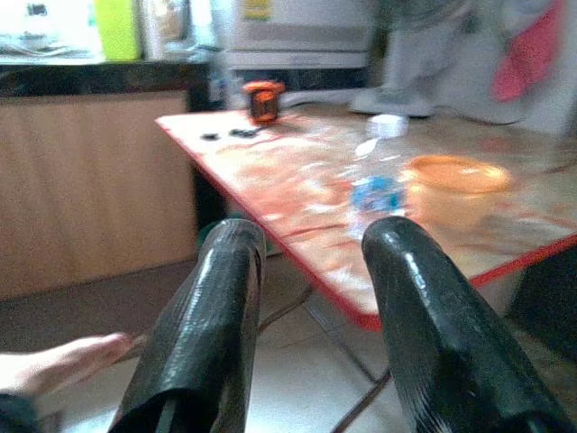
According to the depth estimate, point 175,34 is 1228 mm from the camera.
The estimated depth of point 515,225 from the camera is 458 mm.
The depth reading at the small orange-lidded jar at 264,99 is 864 mm.
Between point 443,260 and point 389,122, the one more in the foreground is point 443,260.
